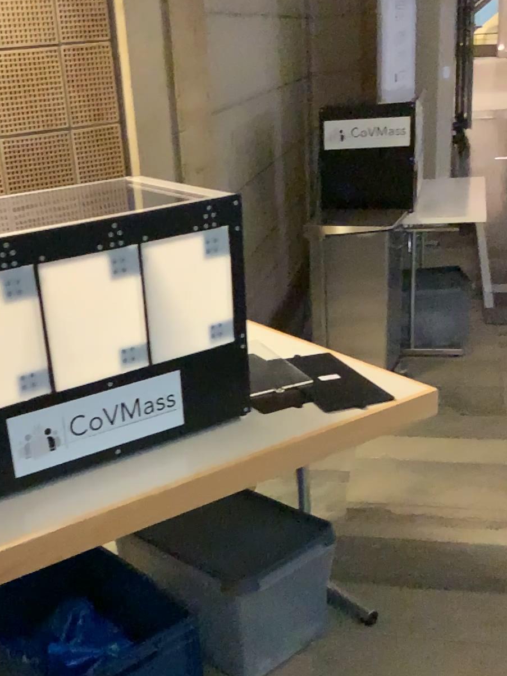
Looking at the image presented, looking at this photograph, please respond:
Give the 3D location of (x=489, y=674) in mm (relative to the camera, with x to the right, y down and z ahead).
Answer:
(609, 864, 2278)

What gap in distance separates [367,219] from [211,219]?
264cm

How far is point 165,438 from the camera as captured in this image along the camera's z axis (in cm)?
198

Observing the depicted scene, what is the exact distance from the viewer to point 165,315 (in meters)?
1.91

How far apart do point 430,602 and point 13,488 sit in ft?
4.52

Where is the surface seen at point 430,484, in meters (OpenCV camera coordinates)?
(0.65, 0.53, 3.26)

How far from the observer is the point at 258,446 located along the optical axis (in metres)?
1.95

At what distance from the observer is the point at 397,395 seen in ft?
7.06

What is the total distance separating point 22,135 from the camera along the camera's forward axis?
286cm

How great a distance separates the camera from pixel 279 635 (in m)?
2.34

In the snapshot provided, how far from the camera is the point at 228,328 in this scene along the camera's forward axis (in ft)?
6.60

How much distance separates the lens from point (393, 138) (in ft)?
14.6

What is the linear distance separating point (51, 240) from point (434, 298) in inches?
132

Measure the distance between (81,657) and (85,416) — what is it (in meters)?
0.58

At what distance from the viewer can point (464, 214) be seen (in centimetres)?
472

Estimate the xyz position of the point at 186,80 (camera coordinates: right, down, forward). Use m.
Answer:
(-0.23, -0.88, 3.15)

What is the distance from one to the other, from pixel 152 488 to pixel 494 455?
2.02 m

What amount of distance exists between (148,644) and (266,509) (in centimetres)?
61
